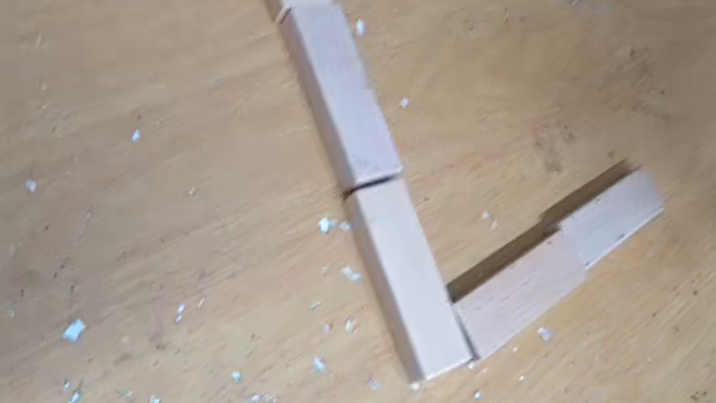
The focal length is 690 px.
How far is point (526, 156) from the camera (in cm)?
40.7
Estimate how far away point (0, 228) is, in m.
0.262
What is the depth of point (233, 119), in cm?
32.3
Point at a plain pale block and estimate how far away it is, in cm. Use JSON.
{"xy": [361, 148], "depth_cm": 33.8}
